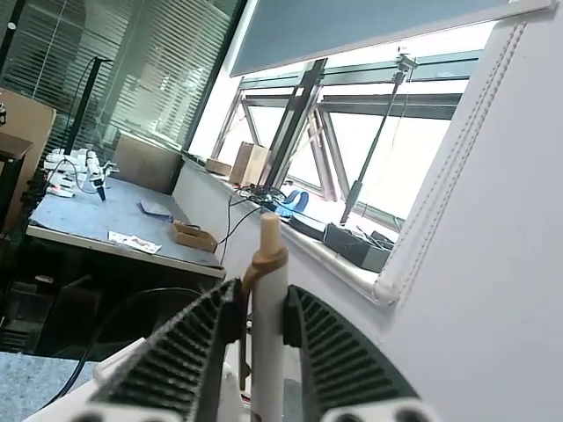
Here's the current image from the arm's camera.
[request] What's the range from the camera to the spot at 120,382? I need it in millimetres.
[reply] approximately 82 mm
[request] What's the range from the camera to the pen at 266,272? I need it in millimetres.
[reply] approximately 120 mm
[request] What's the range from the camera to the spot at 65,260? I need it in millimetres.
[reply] approximately 1407 mm
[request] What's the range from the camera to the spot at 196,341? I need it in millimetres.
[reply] approximately 96 mm
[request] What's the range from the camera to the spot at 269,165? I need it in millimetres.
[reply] approximately 1628 mm
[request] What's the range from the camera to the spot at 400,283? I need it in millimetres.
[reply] approximately 697 mm
